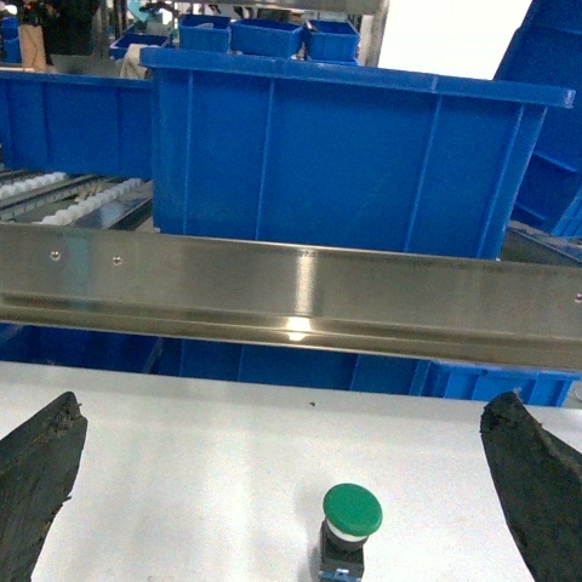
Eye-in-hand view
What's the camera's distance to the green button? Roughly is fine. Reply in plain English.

Close to 309 millimeters.

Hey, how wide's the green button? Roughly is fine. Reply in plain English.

It's about 36 millimeters across.

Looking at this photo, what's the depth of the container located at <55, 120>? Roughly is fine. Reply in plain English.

I'd estimate 879 millimeters.

